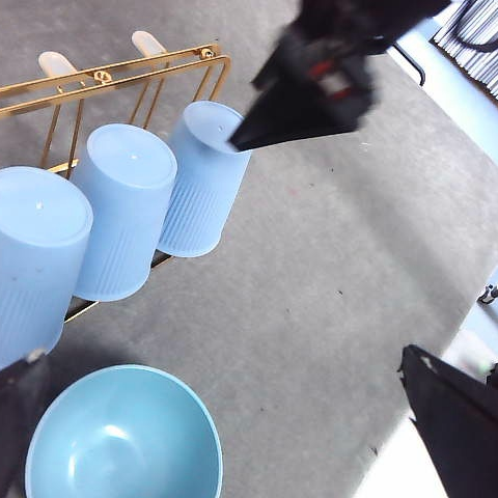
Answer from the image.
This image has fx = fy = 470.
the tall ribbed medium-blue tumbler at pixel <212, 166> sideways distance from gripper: Left by 1.1 cm.
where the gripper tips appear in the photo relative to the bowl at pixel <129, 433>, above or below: Above.
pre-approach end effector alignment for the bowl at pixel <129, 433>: Left by 7.0 cm, down by 17.1 cm.
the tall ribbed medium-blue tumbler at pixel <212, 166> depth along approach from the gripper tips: 23.4 cm.
